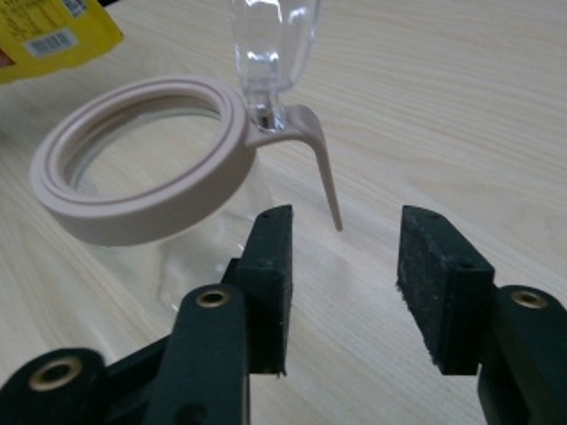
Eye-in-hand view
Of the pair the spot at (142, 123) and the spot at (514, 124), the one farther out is the spot at (514, 124).
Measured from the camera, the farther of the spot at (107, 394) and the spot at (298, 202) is the spot at (298, 202).
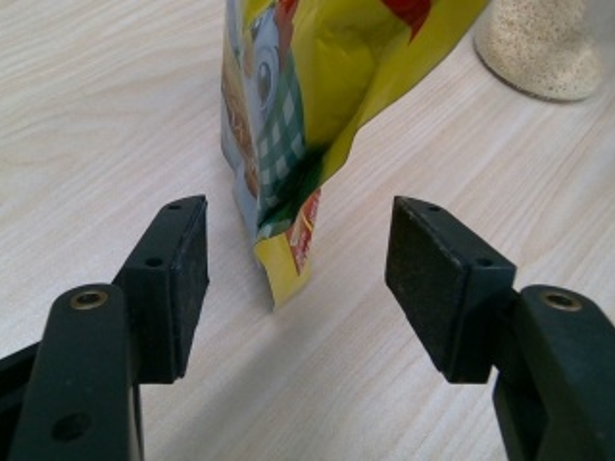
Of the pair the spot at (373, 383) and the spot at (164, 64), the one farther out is the spot at (164, 64).
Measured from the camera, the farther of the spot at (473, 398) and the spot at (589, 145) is the spot at (589, 145).
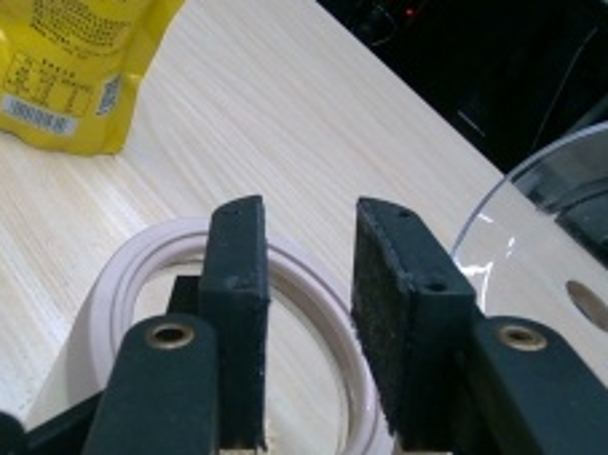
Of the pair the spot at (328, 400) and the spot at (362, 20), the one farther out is the spot at (362, 20).
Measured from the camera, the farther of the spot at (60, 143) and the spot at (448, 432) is the spot at (60, 143).
